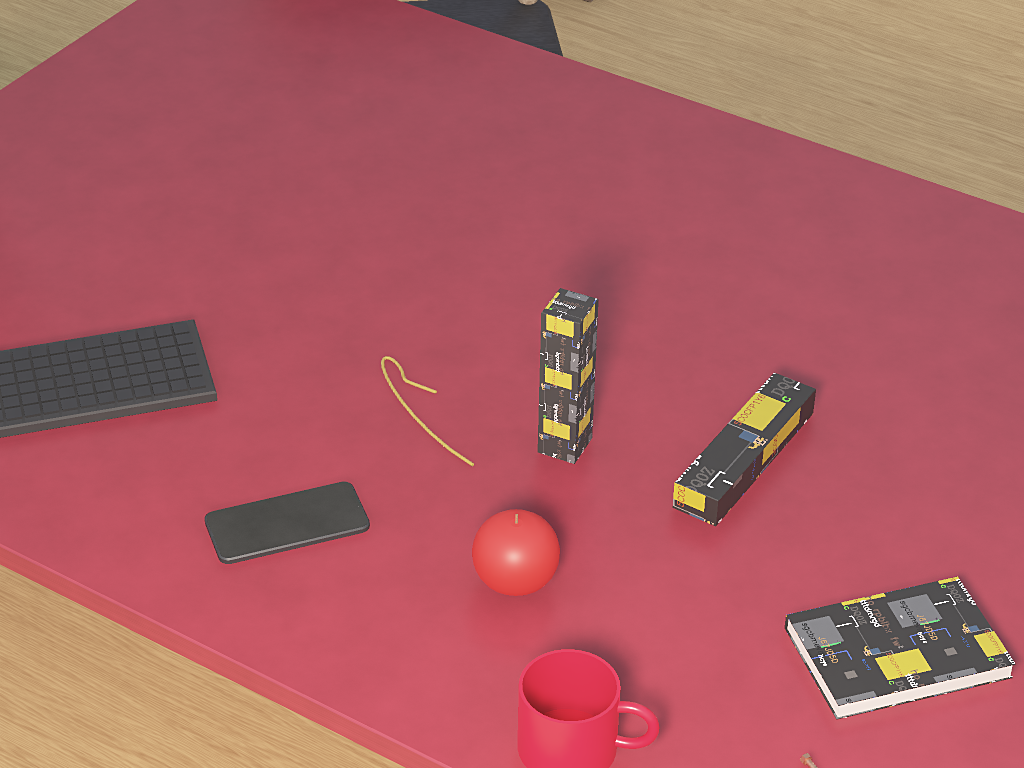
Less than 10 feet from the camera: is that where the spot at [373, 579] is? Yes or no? Yes
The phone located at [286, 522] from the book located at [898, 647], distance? It's about 2.0 feet.
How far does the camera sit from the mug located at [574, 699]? Depth: 6.9 feet.
